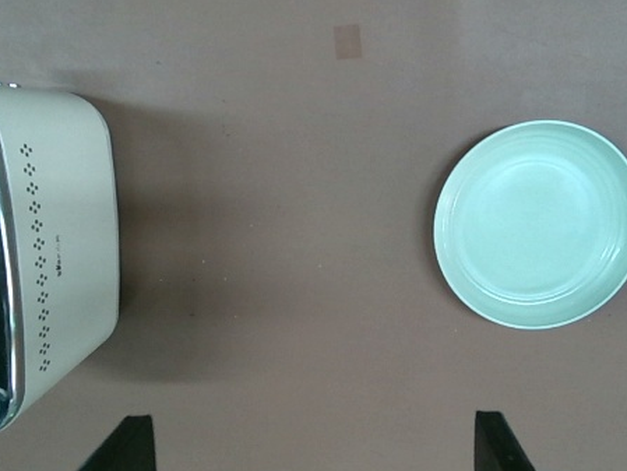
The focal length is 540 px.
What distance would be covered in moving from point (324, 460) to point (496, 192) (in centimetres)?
33.1

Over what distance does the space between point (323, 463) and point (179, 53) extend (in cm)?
43.7

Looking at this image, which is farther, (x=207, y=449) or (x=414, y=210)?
(x=207, y=449)

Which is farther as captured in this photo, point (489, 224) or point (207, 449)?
point (207, 449)

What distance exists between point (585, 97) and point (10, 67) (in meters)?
0.536

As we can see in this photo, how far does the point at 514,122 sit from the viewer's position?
1.616ft

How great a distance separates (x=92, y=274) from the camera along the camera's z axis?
1.553ft

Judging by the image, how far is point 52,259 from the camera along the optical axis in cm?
41.1

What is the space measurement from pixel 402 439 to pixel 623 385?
0.235 m

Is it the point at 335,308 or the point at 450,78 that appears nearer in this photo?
the point at 450,78

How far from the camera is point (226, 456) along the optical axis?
0.585 m

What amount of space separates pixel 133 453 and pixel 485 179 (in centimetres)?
42.5

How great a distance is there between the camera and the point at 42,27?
0.506 meters

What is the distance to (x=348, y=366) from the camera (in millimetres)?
554

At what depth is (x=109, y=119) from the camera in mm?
519

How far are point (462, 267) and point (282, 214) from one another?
18.1 cm

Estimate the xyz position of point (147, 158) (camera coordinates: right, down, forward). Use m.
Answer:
(-0.157, -0.073, 0.524)

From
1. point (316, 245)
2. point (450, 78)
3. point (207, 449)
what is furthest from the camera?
point (207, 449)

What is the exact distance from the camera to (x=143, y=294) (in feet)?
1.815

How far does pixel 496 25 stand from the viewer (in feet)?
1.563

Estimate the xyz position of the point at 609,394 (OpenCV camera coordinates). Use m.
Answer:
(0.307, 0.165, 0.541)

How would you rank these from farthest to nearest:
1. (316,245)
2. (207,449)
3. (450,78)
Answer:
(207,449) → (316,245) → (450,78)

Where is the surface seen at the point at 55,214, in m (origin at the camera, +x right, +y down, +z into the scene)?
(-0.189, -0.016, 0.411)
